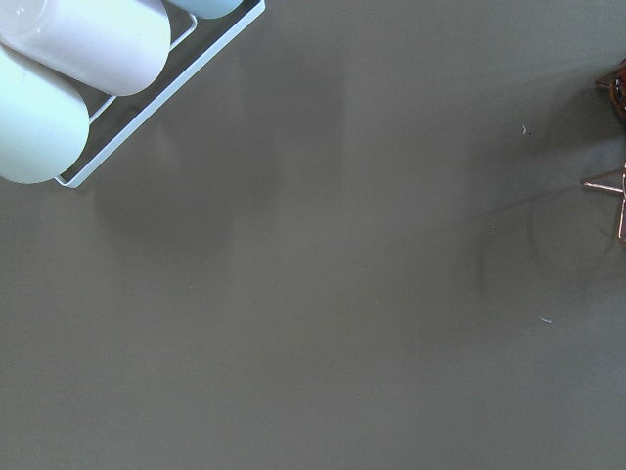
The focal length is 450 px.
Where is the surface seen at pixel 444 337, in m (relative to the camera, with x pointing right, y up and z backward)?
(0.111, -0.084, -0.385)

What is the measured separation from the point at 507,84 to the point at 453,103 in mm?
50

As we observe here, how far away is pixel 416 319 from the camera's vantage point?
1.262 ft

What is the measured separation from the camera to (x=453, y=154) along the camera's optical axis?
1.281 ft

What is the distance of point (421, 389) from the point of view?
38.3 centimetres

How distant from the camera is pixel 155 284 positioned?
0.380m

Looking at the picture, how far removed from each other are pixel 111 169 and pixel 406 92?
10.17 inches

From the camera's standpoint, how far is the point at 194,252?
0.382 meters

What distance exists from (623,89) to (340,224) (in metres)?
0.259

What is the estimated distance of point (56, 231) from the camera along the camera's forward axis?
37.9 centimetres

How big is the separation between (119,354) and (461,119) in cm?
35.0

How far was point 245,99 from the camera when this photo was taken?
1.271ft

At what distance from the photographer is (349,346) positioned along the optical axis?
382 mm

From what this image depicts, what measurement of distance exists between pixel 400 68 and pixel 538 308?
0.238 metres

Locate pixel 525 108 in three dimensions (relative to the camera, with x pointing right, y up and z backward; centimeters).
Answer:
(18.4, 11.2, -39.3)

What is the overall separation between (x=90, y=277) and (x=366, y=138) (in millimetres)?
259

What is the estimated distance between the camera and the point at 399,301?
38.5cm

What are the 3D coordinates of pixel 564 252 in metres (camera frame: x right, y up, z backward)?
(0.216, -0.012, -0.390)
